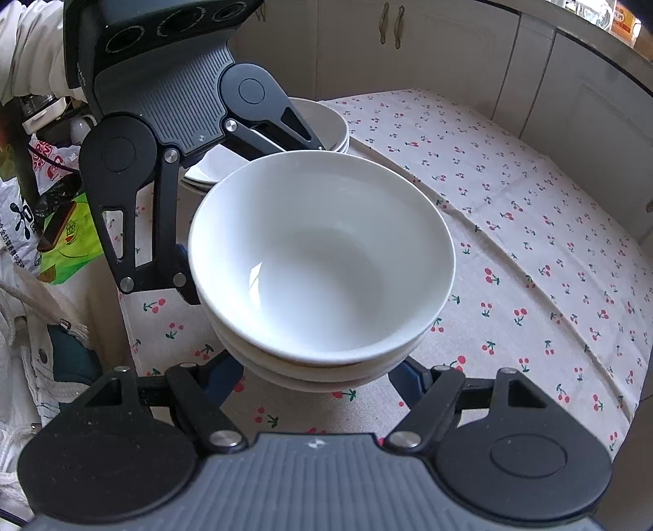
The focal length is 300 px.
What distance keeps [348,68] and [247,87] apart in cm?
96.5

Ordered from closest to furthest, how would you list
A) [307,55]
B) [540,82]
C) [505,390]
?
[505,390]
[540,82]
[307,55]

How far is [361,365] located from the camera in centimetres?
9.0

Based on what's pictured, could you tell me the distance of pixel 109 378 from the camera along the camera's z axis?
0.255ft

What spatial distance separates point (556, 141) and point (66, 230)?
45.98 inches

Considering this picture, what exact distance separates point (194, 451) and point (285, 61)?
148.0cm

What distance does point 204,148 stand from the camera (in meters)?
0.14

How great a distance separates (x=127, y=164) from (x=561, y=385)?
0.31 m

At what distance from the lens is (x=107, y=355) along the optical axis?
0.969 ft

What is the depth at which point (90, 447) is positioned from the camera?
42 millimetres

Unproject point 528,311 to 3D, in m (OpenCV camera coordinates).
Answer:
(0.174, 0.025, 0.204)

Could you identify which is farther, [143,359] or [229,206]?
[143,359]

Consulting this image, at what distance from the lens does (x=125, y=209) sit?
0.392 ft

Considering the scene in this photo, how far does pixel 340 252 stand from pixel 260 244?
0.130 ft

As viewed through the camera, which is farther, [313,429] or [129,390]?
[313,429]

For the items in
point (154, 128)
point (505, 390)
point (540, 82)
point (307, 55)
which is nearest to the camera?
point (505, 390)

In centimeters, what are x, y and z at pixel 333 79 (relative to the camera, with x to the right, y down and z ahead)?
(6.6, -75.3, 95.8)

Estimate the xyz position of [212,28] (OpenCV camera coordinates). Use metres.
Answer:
(-0.053, -0.128, 0.108)

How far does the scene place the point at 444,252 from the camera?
0.11 meters

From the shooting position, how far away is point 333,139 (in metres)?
0.28

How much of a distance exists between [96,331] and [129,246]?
27.1 centimetres

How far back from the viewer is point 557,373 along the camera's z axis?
17.1 centimetres

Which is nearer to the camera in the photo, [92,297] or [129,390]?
[129,390]
